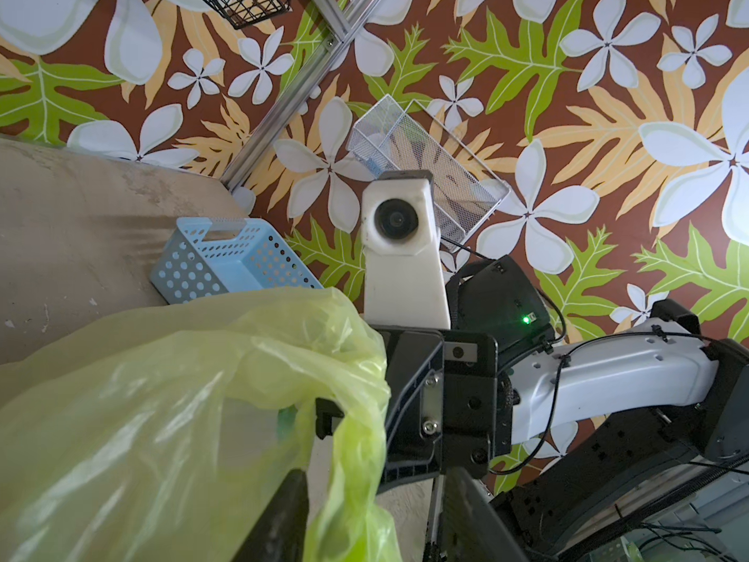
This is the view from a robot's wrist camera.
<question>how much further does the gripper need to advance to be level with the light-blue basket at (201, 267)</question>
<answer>30.6 centimetres</answer>
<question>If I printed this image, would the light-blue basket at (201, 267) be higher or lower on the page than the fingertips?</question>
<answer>higher</answer>
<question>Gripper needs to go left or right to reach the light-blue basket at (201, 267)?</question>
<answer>left</answer>
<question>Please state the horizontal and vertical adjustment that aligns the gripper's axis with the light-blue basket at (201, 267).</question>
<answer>left: 19.8 centimetres, down: 7.3 centimetres</answer>
